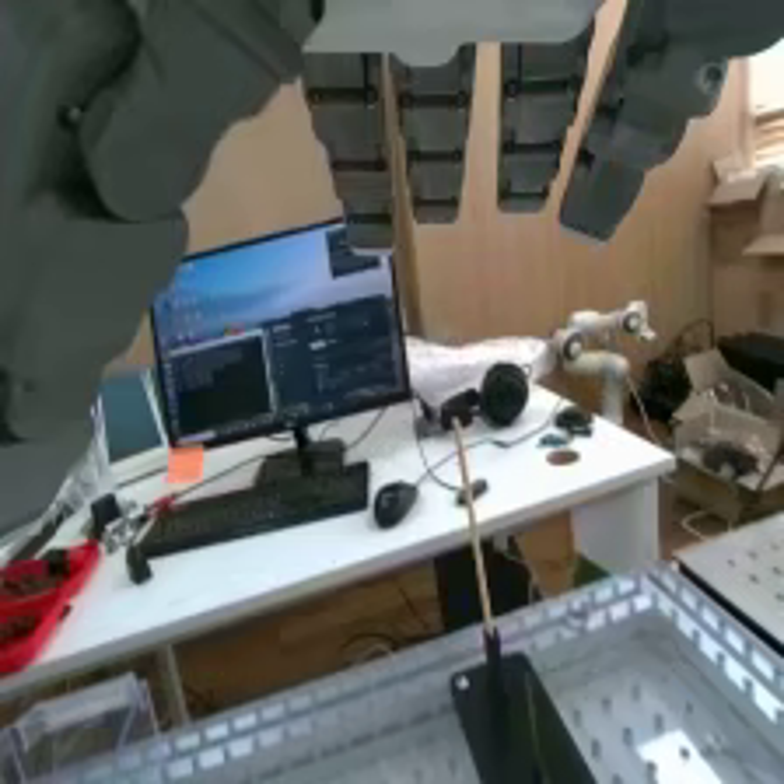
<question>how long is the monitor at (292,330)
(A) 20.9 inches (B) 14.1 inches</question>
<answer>A</answer>
